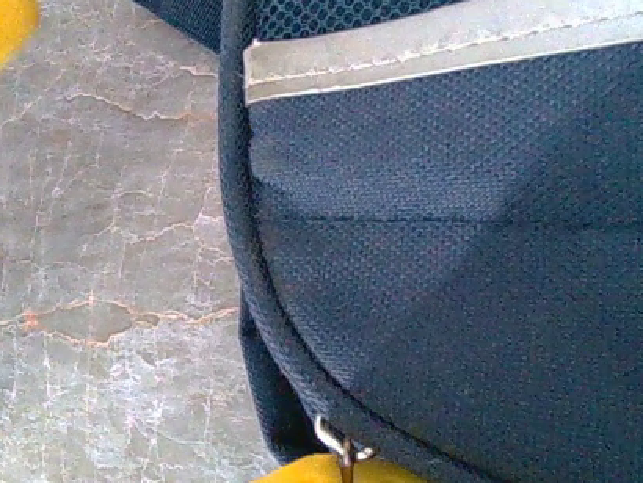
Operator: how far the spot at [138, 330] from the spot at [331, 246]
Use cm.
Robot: 16.5
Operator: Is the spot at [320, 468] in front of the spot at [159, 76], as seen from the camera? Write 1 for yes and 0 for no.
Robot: 1
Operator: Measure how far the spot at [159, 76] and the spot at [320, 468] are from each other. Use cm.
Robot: 21.1
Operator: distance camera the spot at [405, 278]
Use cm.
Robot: 8.7
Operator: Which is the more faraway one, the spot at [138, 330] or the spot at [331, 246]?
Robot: spot at [138, 330]
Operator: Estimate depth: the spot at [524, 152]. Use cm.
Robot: 7.9
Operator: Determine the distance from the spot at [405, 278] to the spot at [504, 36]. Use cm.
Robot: 3.5
